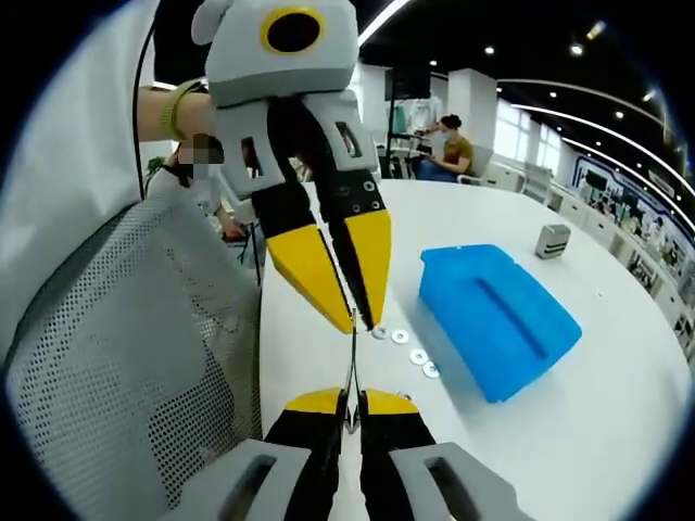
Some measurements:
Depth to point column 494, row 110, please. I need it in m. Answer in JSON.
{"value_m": 2.555}
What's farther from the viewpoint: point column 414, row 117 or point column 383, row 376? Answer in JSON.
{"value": "point column 414, row 117"}
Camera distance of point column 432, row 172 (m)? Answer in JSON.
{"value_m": 1.765}
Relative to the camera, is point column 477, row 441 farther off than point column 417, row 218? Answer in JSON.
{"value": false}
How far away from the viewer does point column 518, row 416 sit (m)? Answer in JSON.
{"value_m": 0.130}
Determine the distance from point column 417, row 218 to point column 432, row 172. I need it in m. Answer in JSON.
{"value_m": 1.658}
